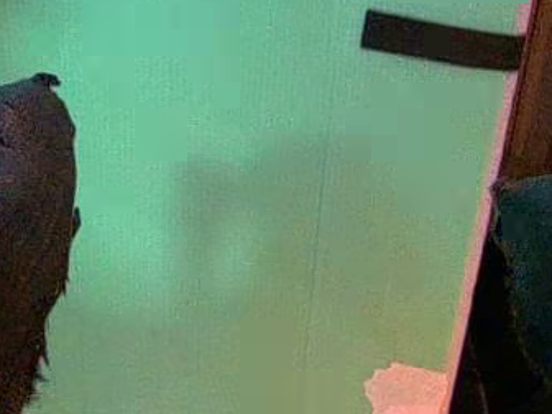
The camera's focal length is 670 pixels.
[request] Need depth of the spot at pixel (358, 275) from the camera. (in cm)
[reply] ~33.6 centimeters
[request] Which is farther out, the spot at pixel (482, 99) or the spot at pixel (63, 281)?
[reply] the spot at pixel (482, 99)
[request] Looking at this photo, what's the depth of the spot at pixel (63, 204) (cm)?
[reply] ~8.2 centimeters
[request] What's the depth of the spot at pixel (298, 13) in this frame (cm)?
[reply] ~27.8 centimeters
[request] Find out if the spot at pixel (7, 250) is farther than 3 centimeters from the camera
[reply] yes
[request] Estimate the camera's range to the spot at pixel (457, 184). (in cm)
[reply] ~31.6 centimeters
